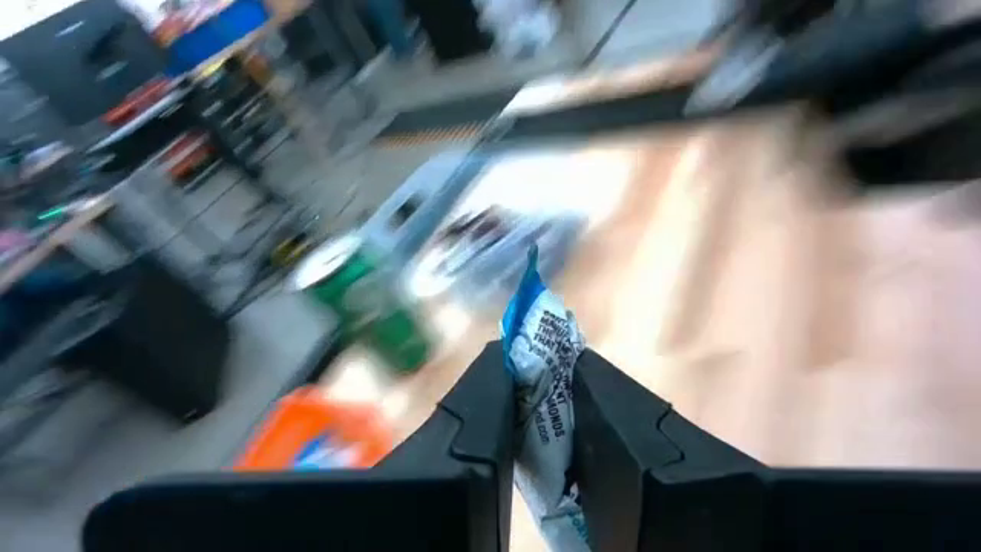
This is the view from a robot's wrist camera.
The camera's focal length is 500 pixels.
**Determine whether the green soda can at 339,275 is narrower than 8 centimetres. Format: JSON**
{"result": true}

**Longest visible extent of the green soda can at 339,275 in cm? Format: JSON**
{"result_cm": 12.9}

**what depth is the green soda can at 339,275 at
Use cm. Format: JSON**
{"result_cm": 36.6}

